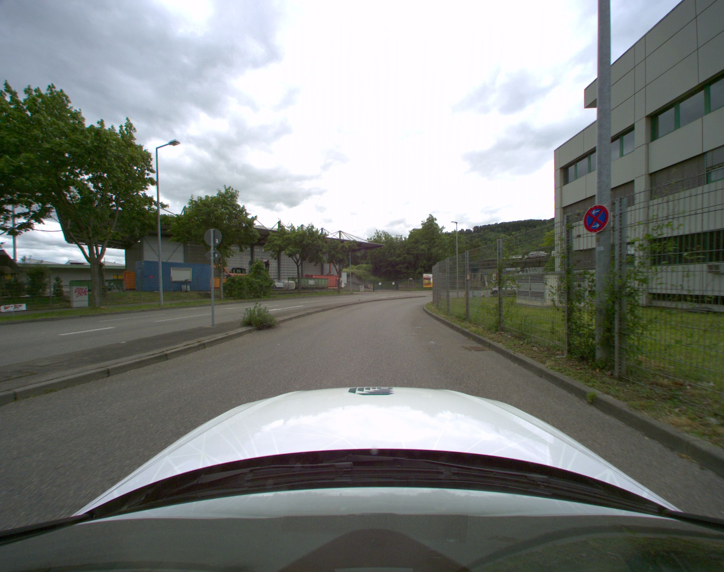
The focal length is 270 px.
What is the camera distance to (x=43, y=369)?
457 cm

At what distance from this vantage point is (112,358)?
5.29m

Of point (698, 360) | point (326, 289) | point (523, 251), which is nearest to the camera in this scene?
point (698, 360)

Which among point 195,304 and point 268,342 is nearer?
point 268,342

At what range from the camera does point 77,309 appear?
1607 centimetres

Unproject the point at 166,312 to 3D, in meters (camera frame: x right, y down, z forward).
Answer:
(-12.46, 1.69, 16.79)

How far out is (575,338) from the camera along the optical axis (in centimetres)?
461

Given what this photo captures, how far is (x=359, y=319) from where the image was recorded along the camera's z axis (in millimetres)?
11929

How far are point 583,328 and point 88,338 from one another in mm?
12335

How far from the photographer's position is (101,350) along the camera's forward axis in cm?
595

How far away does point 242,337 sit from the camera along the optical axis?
7.95 m

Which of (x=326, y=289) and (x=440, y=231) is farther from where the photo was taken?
(x=440, y=231)

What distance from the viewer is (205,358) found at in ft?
18.8

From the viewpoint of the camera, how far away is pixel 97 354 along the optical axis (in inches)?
218

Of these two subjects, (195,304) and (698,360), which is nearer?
(698,360)

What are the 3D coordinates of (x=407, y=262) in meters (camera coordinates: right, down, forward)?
(9.61, -5.23, 64.07)

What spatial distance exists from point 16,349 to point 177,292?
23611 millimetres

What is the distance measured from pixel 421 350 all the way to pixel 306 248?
26953mm

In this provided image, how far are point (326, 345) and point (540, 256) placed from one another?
16.9ft

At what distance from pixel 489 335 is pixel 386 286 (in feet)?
182

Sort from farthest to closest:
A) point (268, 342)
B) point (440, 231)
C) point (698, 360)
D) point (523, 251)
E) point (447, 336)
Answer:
1. point (440, 231)
2. point (447, 336)
3. point (268, 342)
4. point (523, 251)
5. point (698, 360)

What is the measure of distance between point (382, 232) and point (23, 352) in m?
67.4

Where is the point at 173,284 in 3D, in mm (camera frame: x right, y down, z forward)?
(-19744, 31, 27546)
